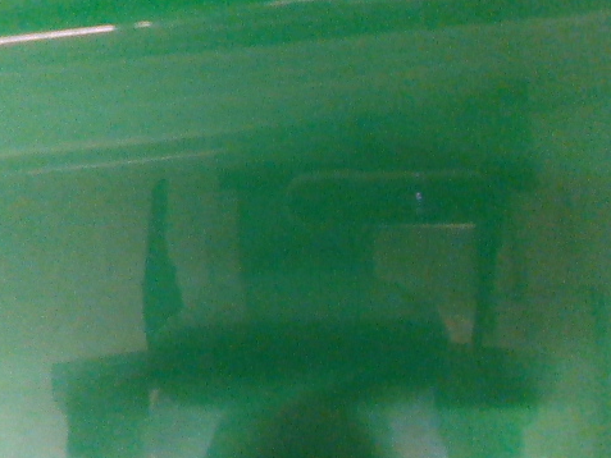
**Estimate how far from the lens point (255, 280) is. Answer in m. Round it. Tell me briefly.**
In this image, the depth of point (255, 280) is roughly 0.20 m.

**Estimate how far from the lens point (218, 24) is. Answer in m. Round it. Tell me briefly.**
In this image, the depth of point (218, 24) is roughly 0.19 m.

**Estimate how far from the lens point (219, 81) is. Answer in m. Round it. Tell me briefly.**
In this image, the depth of point (219, 81) is roughly 0.19 m.

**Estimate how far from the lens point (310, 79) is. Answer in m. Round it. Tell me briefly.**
In this image, the depth of point (310, 79) is roughly 0.19 m.

